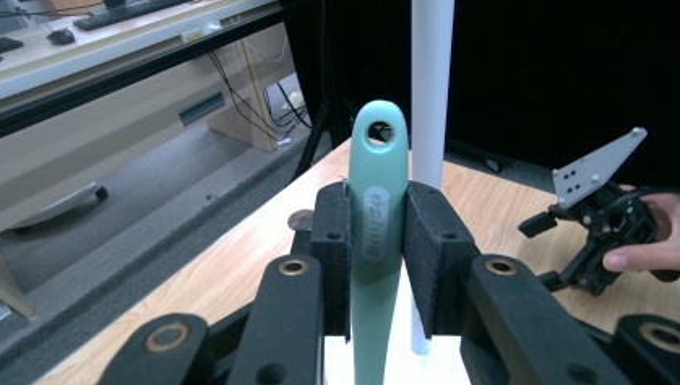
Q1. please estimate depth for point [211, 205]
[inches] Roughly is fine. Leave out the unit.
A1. 62

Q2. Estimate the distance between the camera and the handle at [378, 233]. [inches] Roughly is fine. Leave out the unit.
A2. 4

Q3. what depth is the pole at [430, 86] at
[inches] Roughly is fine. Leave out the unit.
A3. 7

